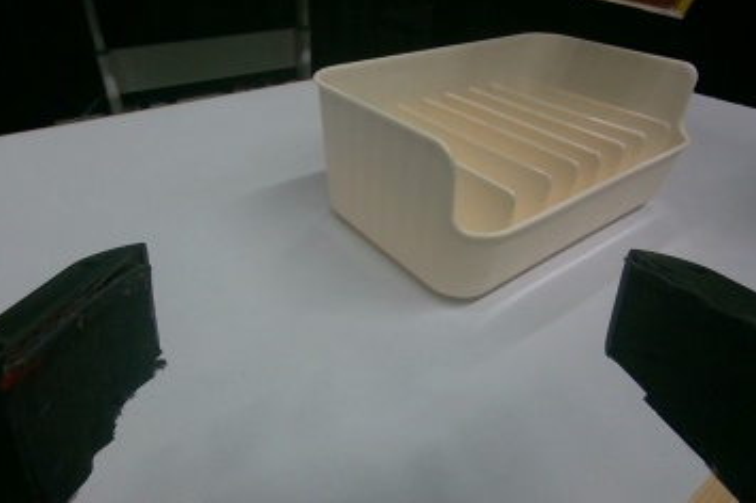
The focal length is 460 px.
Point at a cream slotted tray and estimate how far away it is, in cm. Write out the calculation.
Location: (503, 139)
Opposite edges: (331, 193), (684, 133)
Apparent span = √((684 - 331)² + (193 - 133)²) = 358 px
Real span ≈ 24.1 cm
Distance from the camera = focal length × real span / apparent span = 460 × 24.1 / 358 = 31.0 cm
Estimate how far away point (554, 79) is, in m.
0.37
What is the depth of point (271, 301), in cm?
25.2
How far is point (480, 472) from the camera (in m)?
0.18
